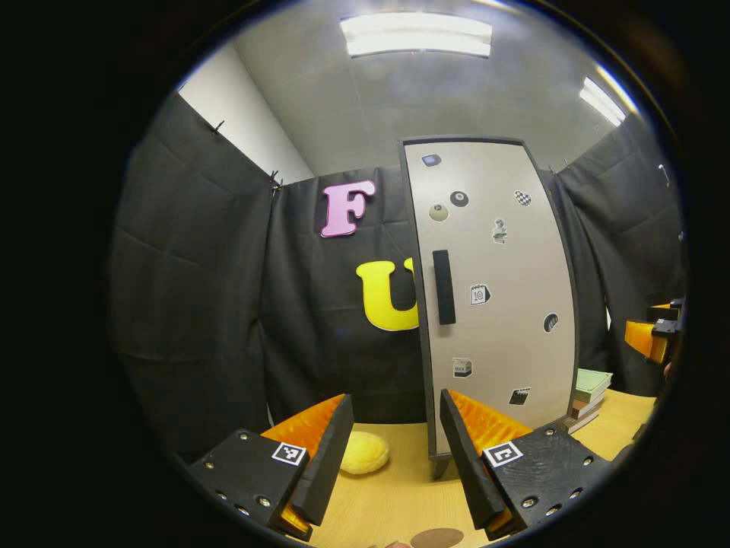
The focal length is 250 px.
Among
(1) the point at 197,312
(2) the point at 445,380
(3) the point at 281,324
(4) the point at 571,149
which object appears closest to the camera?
(2) the point at 445,380

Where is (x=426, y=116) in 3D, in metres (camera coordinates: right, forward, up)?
(0.638, 2.192, 2.099)

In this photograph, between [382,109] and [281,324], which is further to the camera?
[382,109]

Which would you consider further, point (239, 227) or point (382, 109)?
point (382, 109)

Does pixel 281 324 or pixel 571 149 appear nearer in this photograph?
pixel 281 324

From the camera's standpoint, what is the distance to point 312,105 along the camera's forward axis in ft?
6.97

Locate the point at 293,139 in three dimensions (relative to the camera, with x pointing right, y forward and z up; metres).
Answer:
(-1.041, 2.730, 2.066)

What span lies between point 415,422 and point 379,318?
56.6cm

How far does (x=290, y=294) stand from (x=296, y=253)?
26.0 cm

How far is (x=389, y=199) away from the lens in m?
1.25

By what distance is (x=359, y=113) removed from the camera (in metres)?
2.24

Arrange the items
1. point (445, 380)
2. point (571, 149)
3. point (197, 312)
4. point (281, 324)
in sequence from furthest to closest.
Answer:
point (571, 149) → point (281, 324) → point (197, 312) → point (445, 380)

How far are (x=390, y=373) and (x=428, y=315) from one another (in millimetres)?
570

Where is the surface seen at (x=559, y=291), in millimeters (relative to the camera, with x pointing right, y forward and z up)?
(487, 463, -51)

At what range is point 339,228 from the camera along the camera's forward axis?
49.48 inches

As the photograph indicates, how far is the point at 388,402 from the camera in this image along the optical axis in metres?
0.92

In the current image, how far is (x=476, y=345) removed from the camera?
485 millimetres

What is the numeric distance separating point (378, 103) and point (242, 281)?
251.4 cm

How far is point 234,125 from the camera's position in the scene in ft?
5.22

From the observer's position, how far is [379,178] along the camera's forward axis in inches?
52.95

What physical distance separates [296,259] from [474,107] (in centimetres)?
264.9

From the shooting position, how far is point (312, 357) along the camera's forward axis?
3.482ft

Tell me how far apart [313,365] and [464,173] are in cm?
106.9
